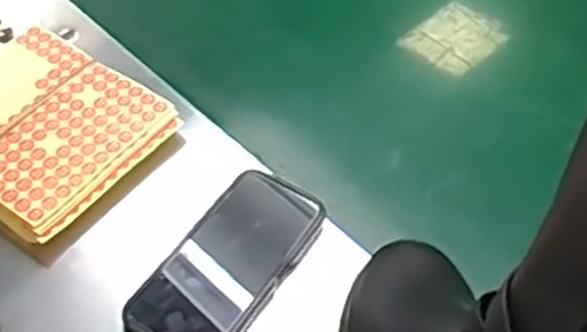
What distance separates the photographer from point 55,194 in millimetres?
649

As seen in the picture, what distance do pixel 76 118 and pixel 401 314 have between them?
0.363 meters

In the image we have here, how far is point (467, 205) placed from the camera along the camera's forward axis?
2.347 ft

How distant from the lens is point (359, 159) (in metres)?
0.736

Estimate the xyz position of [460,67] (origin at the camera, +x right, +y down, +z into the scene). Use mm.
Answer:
(166, -98, 830)

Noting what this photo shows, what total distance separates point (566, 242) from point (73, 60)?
1.684 feet

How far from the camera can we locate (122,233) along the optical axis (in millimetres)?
640

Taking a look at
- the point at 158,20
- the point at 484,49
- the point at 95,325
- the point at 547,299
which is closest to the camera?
the point at 547,299

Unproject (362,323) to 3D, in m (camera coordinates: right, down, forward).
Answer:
(0.038, 0.086, 0.465)

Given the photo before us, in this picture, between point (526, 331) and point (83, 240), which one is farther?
point (83, 240)

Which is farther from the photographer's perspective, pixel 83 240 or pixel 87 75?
pixel 87 75

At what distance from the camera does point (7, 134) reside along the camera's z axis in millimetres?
674

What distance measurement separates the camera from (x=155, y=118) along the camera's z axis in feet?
2.304

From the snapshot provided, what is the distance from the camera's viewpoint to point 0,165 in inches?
25.86

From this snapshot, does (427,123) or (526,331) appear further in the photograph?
(427,123)

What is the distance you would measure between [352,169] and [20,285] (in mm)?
292

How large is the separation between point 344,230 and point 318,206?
5.2 centimetres

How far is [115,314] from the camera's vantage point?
0.600 m

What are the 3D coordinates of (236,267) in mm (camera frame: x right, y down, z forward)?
(-42, 76, 629)

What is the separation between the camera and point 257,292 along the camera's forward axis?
0.620 m

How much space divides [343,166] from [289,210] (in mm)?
102

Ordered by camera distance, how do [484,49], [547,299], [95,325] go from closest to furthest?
[547,299] → [95,325] → [484,49]

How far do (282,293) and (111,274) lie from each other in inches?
5.02
